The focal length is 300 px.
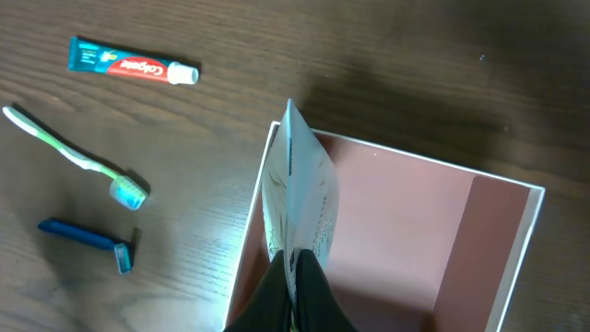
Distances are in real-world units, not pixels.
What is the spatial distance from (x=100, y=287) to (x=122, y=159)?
0.495 feet

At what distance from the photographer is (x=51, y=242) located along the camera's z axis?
1.123 ft

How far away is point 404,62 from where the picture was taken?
0.950 feet

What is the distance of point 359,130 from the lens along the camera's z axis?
298mm

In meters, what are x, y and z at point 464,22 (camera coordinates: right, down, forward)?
(0.163, -0.135, 0.281)

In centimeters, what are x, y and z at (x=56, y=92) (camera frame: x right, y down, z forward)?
(-26.2, -8.0, 32.9)

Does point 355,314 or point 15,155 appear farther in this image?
point 15,155

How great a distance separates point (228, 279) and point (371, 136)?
0.214 m

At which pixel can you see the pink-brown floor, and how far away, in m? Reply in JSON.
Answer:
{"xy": [415, 241], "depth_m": 0.299}

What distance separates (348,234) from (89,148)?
29.6 cm

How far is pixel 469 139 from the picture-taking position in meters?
0.288

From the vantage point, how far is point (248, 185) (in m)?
0.314

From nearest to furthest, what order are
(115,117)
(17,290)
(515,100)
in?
(515,100) → (115,117) → (17,290)

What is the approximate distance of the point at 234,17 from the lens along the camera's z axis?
0.995ft

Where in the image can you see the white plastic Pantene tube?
(299,193)

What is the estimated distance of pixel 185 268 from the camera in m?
0.328

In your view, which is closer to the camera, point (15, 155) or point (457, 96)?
point (457, 96)

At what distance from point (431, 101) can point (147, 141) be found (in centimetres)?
29.7

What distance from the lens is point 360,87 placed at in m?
0.295
